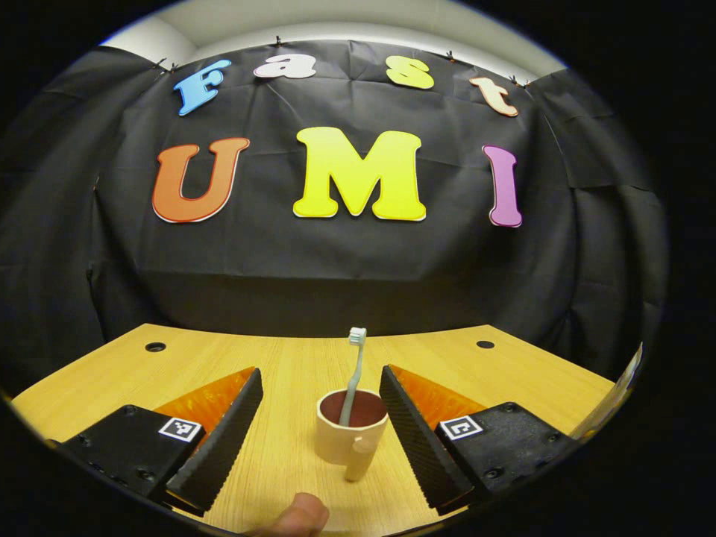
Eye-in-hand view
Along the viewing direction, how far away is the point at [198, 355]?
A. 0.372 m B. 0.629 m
A.

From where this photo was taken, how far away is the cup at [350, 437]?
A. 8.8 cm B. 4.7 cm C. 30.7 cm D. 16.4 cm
D.

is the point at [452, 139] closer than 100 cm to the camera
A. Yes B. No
A.

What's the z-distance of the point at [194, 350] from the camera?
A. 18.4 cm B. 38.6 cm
B.

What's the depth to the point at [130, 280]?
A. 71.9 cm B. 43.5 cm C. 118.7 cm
B.

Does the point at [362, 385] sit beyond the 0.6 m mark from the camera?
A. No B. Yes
A.

